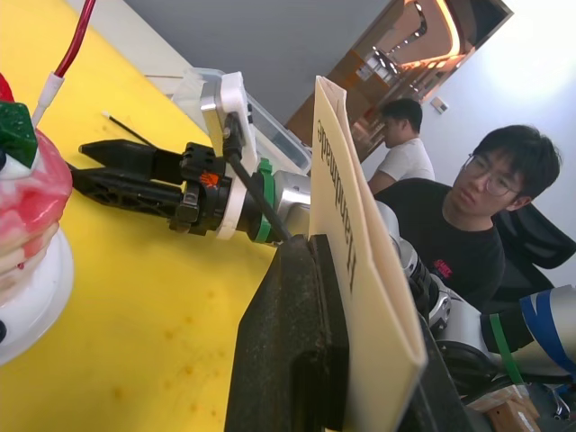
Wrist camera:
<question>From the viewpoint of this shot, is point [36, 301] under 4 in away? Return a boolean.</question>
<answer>false</answer>
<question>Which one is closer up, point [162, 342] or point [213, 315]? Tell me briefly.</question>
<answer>Closer: point [162, 342]</answer>
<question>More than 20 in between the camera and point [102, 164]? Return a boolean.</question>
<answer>false</answer>
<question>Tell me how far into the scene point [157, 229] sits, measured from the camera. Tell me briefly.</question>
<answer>Its depth is about 10.5 in.</answer>
